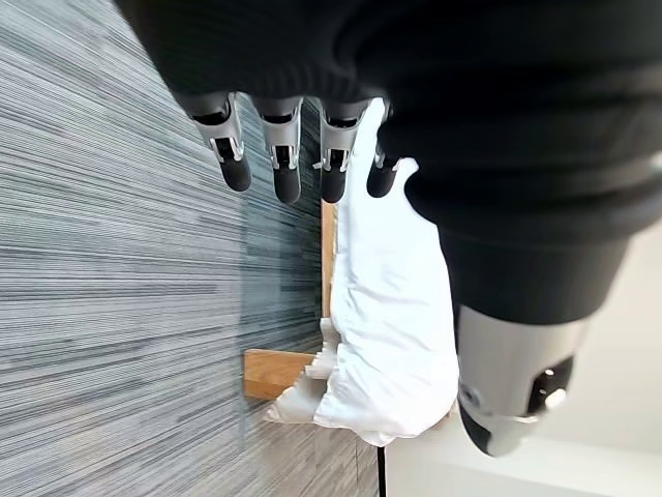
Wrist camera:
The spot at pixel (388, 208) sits 790 millimeters from the camera.
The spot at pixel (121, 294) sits 664 millimeters from the camera.
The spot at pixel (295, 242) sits 1218 millimeters from the camera.
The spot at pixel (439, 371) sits 735 millimeters from the camera.
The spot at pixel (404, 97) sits 60 millimeters from the camera.
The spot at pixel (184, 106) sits 97 millimeters from the camera.
